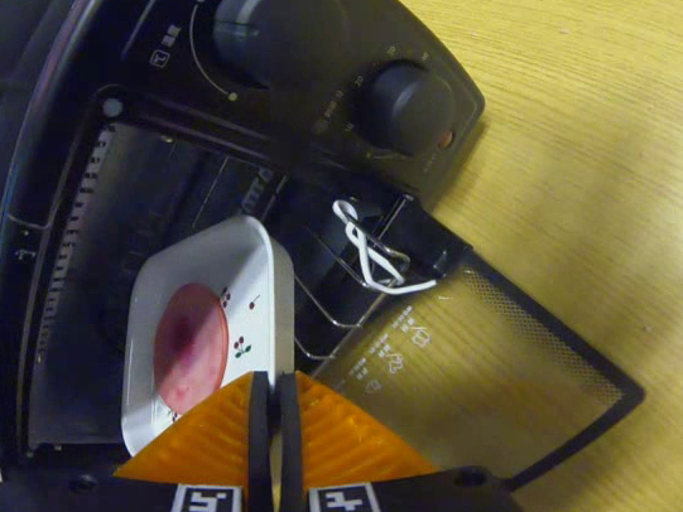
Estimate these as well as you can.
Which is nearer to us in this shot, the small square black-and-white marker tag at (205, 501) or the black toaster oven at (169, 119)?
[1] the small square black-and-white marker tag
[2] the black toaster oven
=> [1]
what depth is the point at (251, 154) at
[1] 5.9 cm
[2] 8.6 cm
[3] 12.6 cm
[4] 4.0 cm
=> [3]
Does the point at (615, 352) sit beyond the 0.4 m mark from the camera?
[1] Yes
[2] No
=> [2]
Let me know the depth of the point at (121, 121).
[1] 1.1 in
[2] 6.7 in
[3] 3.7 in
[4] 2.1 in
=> [3]
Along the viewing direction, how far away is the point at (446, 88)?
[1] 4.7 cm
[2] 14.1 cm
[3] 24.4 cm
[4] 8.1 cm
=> [2]
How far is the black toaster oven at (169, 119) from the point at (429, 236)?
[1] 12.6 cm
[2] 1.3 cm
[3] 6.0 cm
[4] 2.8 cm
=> [1]
